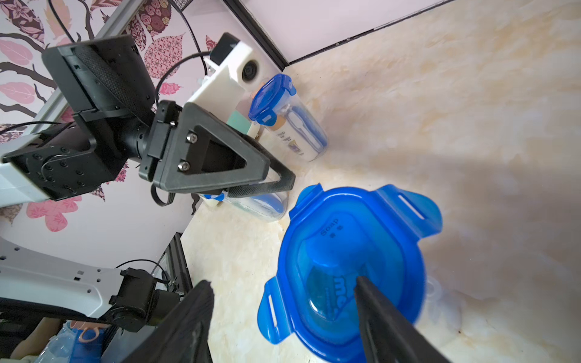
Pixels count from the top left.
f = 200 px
depth to point [86, 155] (cm)	19.9
3D dist point [169, 223] to point [86, 155] (cm)	61.0
point [462, 195] camera depth (cm)	21.8
